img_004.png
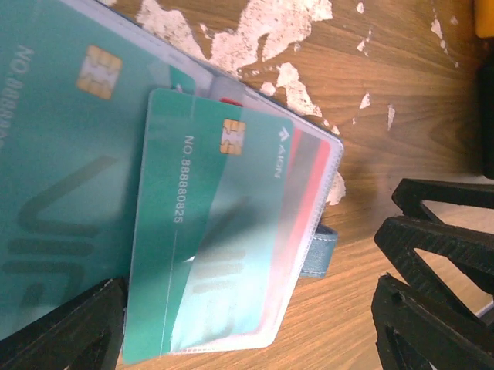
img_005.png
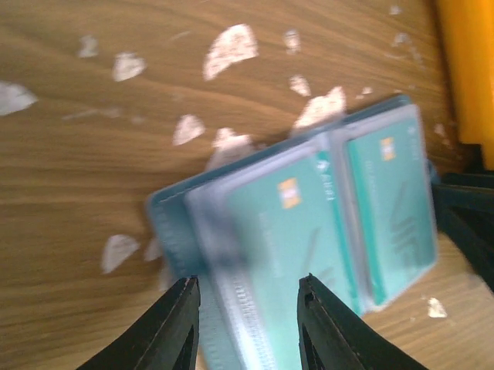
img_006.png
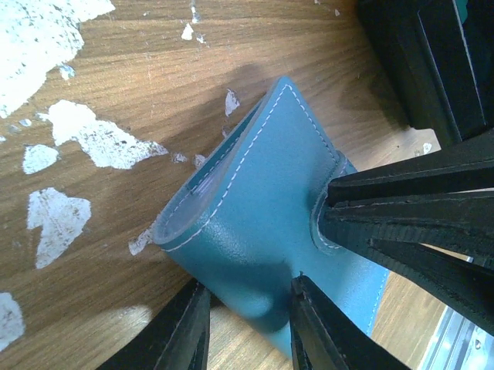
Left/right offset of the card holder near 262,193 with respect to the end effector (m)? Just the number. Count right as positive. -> +0.004
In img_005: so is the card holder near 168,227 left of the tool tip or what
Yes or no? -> Yes.
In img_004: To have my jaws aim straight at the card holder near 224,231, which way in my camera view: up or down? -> up
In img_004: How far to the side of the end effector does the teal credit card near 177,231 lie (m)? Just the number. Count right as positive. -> -0.022
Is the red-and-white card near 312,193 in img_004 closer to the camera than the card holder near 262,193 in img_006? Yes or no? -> No.
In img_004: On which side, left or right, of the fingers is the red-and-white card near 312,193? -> right
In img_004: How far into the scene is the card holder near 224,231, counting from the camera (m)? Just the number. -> 0.105
